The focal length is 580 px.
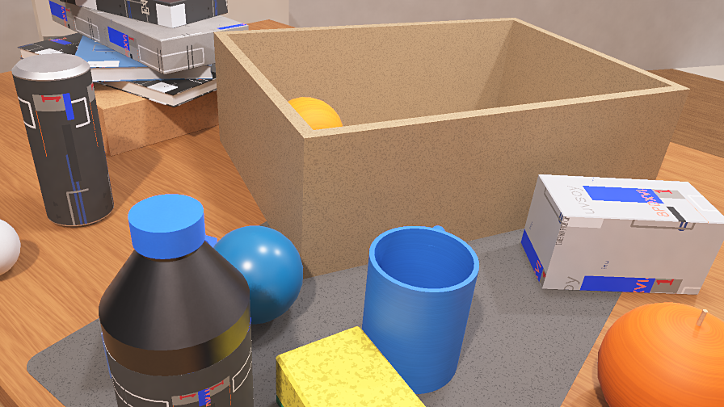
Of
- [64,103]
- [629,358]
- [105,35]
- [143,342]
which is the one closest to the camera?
[143,342]

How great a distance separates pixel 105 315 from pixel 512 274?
1.064ft

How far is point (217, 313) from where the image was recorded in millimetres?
249

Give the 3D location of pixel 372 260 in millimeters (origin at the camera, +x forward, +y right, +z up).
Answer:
(340, 6, -33)

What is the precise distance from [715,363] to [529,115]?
23.0 cm

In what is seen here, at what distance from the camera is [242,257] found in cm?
36.8

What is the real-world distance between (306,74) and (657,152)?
0.37 m

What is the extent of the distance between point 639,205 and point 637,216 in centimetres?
1.8

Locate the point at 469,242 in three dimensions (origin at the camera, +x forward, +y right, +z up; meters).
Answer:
(0.510, 0.095, -0.034)

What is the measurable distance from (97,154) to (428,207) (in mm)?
270

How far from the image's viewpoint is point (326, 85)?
657 millimetres

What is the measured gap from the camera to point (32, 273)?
43.4cm

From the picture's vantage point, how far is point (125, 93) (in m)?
0.61

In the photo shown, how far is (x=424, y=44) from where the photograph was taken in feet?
2.25

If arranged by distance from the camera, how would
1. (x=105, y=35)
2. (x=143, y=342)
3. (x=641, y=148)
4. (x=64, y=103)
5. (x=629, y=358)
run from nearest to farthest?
1. (x=143, y=342)
2. (x=629, y=358)
3. (x=64, y=103)
4. (x=641, y=148)
5. (x=105, y=35)

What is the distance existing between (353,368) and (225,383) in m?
0.08

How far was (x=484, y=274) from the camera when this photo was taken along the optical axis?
1.550 ft

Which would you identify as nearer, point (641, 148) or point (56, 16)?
point (641, 148)

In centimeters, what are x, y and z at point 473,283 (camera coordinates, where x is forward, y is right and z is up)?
(33.5, 6.4, -4.6)

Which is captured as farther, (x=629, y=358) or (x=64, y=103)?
(x=64, y=103)

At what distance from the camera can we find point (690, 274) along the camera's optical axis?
0.46 metres

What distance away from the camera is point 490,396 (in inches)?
14.38

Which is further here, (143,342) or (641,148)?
(641,148)
